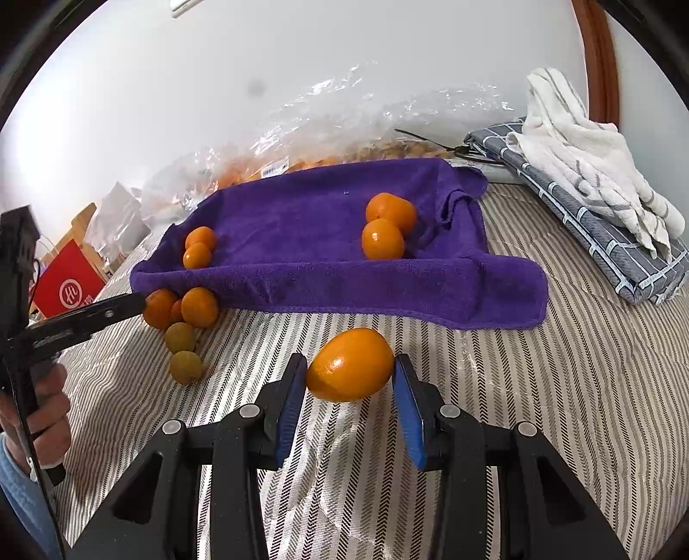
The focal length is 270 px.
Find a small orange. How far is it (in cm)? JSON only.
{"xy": [381, 240], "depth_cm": 18.3}
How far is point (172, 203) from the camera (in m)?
0.410
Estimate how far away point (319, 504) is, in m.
0.095
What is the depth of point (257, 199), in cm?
34.3
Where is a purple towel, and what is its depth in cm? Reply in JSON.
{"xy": [288, 251], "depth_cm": 24.3}
